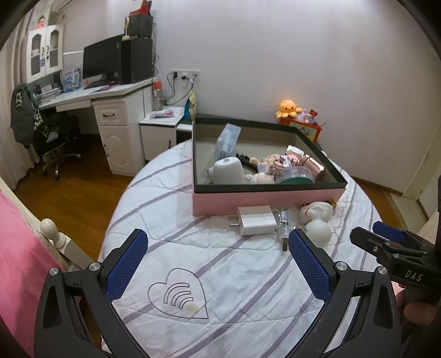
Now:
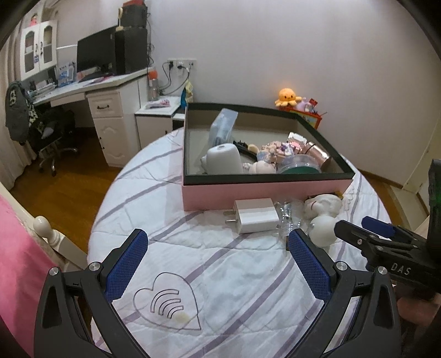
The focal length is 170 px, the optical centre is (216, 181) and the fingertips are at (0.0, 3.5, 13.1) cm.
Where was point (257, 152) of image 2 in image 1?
[257, 165]
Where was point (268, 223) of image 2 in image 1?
[267, 227]
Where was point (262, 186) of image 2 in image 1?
[262, 194]
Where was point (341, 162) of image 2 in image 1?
[335, 172]
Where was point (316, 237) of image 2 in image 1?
[312, 239]
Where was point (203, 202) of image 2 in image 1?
[210, 208]
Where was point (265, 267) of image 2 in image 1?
[264, 265]
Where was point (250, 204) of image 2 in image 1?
[251, 210]
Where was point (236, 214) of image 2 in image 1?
[239, 219]
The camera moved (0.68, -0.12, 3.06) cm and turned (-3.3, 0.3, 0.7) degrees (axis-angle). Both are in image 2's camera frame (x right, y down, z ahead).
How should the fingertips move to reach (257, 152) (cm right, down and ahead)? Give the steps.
Same point in image 1: (257, 165)
Lens distortion: small
With the camera's turn undone = (257, 165) rotated by (3.3, -0.3, -0.7) degrees = (256, 155)
Disparity in y = 155 - 152 = 3 px, too small to triangulate
Depth ≈ 26.9 cm
Right of the camera ≈ 6.6 cm
Down from the camera ≈ -4.7 cm
Offset = (right, down, depth) - fingertips = (6.6, -4.7, 26.9) - (0.0, 3.5, 13.1) = (6.6, -8.2, 13.8) cm
Would closing now pinch that exact spot? no
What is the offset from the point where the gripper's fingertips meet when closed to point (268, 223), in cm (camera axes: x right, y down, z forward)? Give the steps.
Same point in image 1: (267, 227)
Lens distortion: small
With the camera's turn undone = (267, 227) rotated by (3.3, -0.3, -0.7) degrees = (266, 216)
Disparity in y = 216 - 223 = -7 px, too small to triangulate
Depth ≈ 19.0 cm
Right of the camera ≈ 6.2 cm
Down from the camera ≈ 5.0 cm
Offset = (right, down, depth) - fingertips = (6.2, 5.0, 19.0) - (0.0, 3.5, 13.1) = (6.2, 1.5, 5.9) cm
Would closing now pinch that exact spot? no
